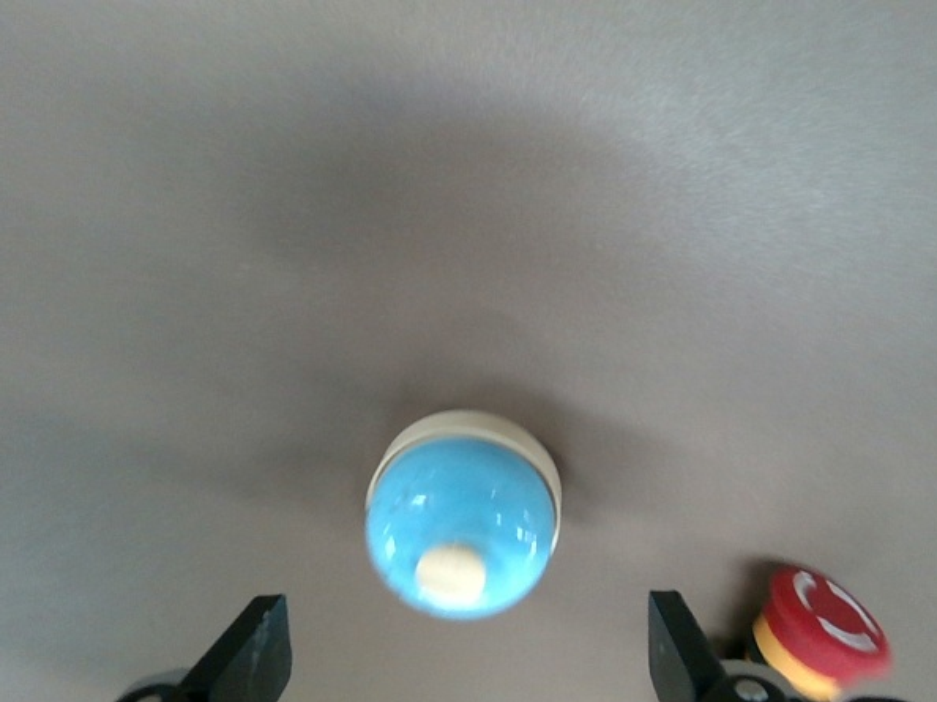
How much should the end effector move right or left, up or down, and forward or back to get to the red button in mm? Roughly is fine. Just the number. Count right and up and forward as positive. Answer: [+105, -17, +16]
